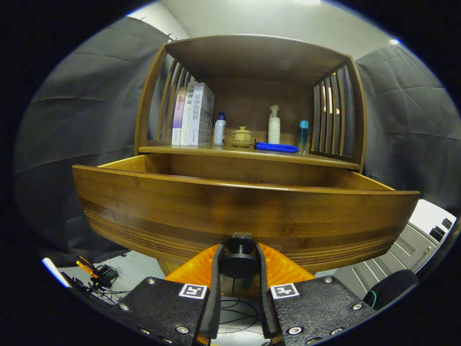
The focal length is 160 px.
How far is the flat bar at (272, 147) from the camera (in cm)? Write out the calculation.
True span: about 14.5 cm
Edges: (254, 145), (299, 150)
Span in pixels = sqrt((299 - 254)^2 + (150 - 145)^2) = 45 px
Distance = focal length * true span / span in pixels = 160 * 14.5 / 45 = 51.6 cm
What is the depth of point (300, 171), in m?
0.432
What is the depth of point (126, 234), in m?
0.164
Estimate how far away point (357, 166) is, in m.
0.295
